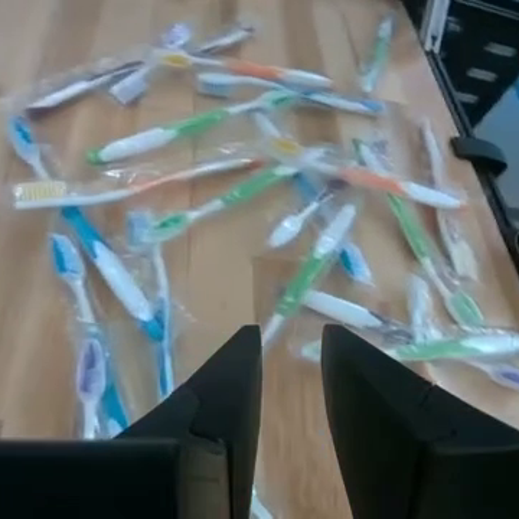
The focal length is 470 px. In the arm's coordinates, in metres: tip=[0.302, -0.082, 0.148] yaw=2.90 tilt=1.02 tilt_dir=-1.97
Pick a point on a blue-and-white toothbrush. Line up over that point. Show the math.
Blue-and-white toothbrush: at (97, 247)
Spot straight below the gripper: (198, 489)
Offset right in the image ≈ -0.074 m
Offset up in the image ≈ 0.126 m
Image right, in the arm's axes = (cos(yaw), sin(yaw)) = (cos(2.90), sin(2.90)) = (-0.971, 0.239)
Image up, in the arm's axes = (-sin(yaw), cos(yaw)) = (-0.239, -0.971)
Move = offset right × image right + offset up × image up = -0.074 × (-0.971, 0.239) + 0.126 × (-0.239, -0.971) = (0.042, -0.140) m
Target = tip + move = (0.302, -0.082) + (0.042, -0.140) = (0.344, -0.222) m
Distance to move = √(0.042² + (-0.140)²) = 0.146 m
Lined up before the move (within 0.02 m)? 0.146 ≥ 0.02, so no
